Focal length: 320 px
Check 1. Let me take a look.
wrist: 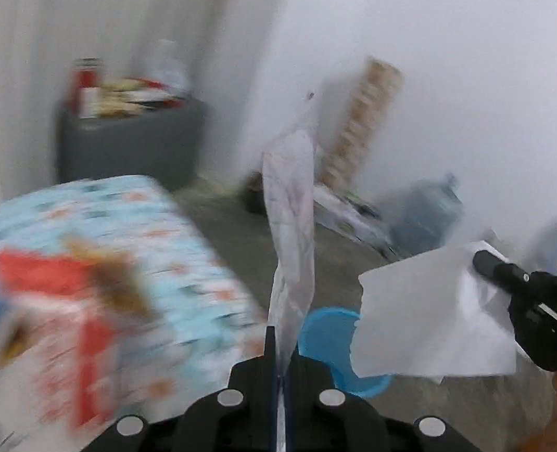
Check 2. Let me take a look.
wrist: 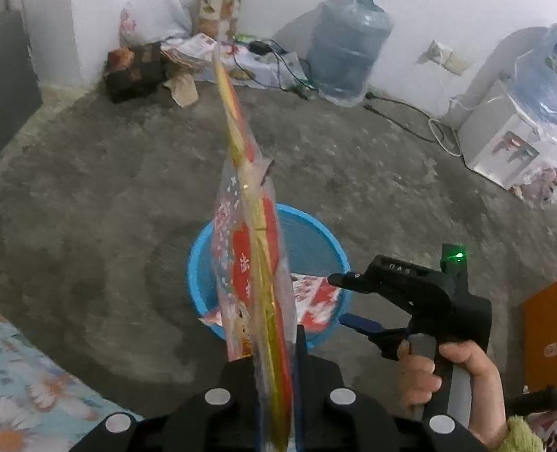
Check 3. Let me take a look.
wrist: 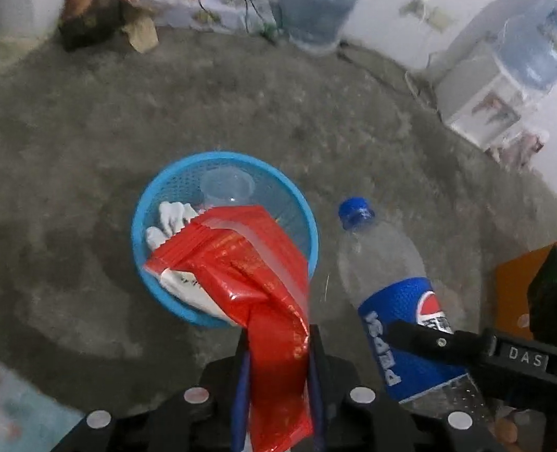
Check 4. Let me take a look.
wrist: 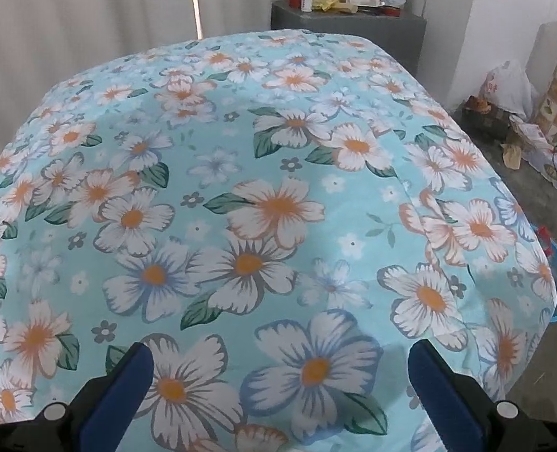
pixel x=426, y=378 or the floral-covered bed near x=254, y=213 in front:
pixel x=426, y=378
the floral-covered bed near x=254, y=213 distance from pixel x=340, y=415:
0.147 m
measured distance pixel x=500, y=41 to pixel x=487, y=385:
1.541 m
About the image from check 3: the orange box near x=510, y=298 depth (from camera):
0.792 m
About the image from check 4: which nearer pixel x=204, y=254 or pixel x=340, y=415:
pixel x=340, y=415
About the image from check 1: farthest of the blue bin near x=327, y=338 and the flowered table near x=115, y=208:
the blue bin
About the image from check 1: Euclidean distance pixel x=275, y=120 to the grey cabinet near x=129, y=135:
0.724 m
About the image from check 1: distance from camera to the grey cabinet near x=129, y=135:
0.969 m
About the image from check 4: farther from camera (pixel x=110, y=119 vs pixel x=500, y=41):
pixel x=500, y=41
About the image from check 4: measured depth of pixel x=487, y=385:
0.147 m
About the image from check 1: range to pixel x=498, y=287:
0.186 m
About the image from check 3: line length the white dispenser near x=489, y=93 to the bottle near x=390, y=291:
1.125 m
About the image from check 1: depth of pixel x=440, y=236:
1.375 m
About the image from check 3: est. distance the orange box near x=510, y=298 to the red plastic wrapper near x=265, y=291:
1.018 m
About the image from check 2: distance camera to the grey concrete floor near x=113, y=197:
0.731 m
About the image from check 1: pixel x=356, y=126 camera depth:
1.428 m
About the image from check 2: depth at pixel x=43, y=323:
0.534 m
